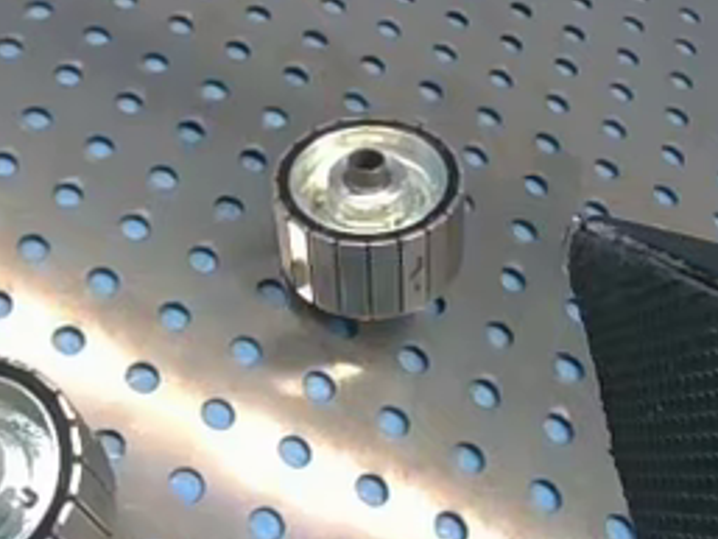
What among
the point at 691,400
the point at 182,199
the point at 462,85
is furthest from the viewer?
the point at 462,85

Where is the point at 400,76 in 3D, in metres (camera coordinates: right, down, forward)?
(0.011, -0.052, 0.299)

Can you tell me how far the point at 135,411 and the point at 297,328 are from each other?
0.041 m

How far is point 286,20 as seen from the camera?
29.7 cm

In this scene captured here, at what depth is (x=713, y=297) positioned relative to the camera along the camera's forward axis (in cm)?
8.7

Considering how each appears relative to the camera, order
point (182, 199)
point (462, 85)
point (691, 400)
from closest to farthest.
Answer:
point (691, 400) → point (182, 199) → point (462, 85)

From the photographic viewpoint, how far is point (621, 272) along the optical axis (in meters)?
0.103

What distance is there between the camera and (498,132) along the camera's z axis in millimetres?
303

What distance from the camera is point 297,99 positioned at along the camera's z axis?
0.279m

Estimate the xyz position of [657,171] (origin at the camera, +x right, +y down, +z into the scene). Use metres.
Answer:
(0.079, -0.027, 0.317)

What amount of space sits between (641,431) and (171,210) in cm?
16.1

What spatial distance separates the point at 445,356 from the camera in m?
0.251

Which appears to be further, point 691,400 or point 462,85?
point 462,85

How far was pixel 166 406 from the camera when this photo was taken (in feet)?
0.712

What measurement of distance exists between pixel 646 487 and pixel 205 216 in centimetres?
16.2

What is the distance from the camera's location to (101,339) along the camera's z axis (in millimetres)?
220

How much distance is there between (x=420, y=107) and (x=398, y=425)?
9.4cm

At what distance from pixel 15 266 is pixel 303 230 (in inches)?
2.36

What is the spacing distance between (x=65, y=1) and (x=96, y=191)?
0.062 metres

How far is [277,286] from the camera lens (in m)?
0.244

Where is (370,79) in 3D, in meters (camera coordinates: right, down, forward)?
(0.003, -0.050, 0.294)

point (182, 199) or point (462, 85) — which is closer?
point (182, 199)
